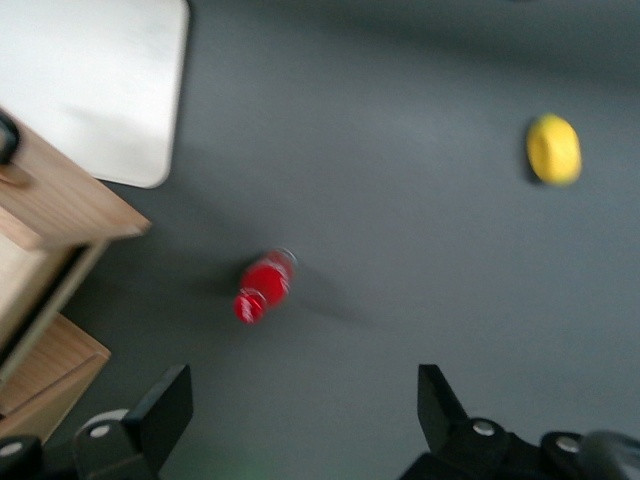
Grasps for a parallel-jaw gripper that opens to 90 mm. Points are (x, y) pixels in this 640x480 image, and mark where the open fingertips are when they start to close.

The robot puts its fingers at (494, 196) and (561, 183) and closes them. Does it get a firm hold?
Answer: No

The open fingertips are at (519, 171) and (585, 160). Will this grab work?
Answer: Yes

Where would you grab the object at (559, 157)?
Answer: [[539, 184], [565, 118]]

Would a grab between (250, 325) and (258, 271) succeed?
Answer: Yes

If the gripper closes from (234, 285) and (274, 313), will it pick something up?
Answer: Yes

